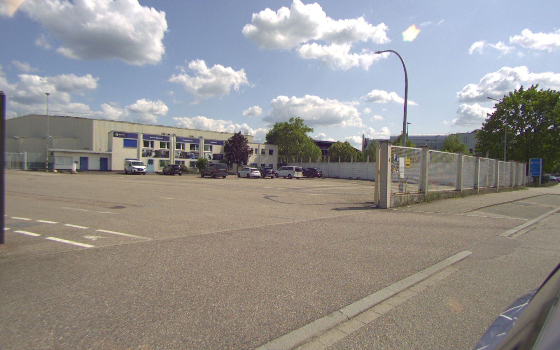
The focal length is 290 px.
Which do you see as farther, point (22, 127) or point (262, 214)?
point (22, 127)

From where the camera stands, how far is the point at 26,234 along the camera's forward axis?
221 inches

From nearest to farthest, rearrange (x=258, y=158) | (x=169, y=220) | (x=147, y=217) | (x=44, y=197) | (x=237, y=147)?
(x=169, y=220) < (x=147, y=217) < (x=44, y=197) < (x=237, y=147) < (x=258, y=158)

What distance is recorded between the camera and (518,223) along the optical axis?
28.7 feet

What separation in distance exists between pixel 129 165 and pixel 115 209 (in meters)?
35.3

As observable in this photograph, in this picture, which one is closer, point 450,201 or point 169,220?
point 169,220

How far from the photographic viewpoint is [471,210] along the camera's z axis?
11147mm

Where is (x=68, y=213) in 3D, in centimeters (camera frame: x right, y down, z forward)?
(-600, 116, 839)

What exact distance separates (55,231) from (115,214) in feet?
7.61

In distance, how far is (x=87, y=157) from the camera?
43735 millimetres

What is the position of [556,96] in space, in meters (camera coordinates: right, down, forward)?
(34.09, -8.77, 35.16)

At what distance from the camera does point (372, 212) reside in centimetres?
972

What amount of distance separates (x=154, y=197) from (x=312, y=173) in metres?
36.5

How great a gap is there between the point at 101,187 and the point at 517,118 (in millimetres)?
45696

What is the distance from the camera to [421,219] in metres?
8.89

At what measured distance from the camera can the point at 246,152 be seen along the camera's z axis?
54.1 metres

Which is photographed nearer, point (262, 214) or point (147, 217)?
point (147, 217)

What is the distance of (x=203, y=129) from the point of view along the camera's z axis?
2733 inches

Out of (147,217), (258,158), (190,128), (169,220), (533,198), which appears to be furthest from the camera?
(190,128)

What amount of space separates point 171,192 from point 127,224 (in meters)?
8.67

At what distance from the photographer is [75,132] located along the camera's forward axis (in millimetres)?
56053

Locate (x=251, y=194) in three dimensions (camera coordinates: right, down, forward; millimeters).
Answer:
(-1277, 1162, 14925)

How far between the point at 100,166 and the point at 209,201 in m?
40.7
